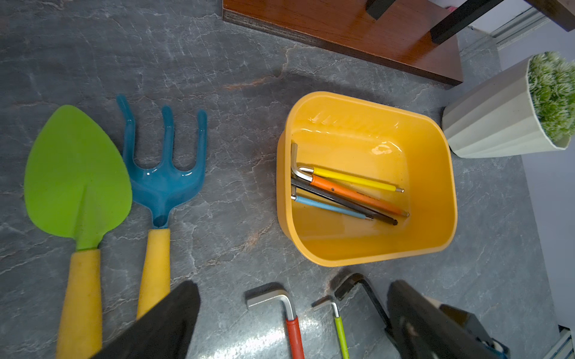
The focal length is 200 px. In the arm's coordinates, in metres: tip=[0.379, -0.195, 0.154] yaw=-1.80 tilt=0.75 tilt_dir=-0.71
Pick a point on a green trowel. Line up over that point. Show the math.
Green trowel: at (78, 174)
Going straight down, the gripper lands at: (240, 250)
Error right in the image: about -0.140 m
Error up in the image: about 0.067 m
Image right, in the arm's axes = (cos(yaw), sin(yaw)) = (cos(-1.80), sin(-1.80)) = (-0.227, -0.974)
Image up, in the arm's axes = (-sin(yaw), cos(yaw)) = (0.974, -0.227)
Move = error right * image right + error up * image up = -0.140 * (-0.227, -0.974) + 0.067 * (0.974, -0.227) = (0.097, 0.121) m
New position = tip + move = (0.379, -0.195) + (0.097, 0.121) = (0.476, -0.074) m
Distance to move = sqrt(0.097^2 + 0.121^2) = 0.155 m
Lined up to begin with (within 0.02 m)? 0.155 >= 0.02, so no
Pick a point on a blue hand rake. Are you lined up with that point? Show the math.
Blue hand rake: at (165, 174)
Going straight down, the gripper lands at: (240, 250)
Error right in the image: about -0.076 m
Error up in the image: about 0.071 m
Image right, in the arm's axes = (cos(yaw), sin(yaw)) = (cos(-1.80), sin(-1.80)) = (-0.227, -0.974)
Image up, in the arm's axes = (-sin(yaw), cos(yaw)) = (0.974, -0.227)
Move = error right * image right + error up * image up = -0.076 * (-0.227, -0.974) + 0.071 * (0.974, -0.227) = (0.086, 0.058) m
New position = tip + move = (0.379, -0.195) + (0.086, 0.058) = (0.465, -0.137) m
Distance to move = sqrt(0.086^2 + 0.058^2) = 0.104 m
Lined up (within 0.02 m)? 0.104 >= 0.02, so no
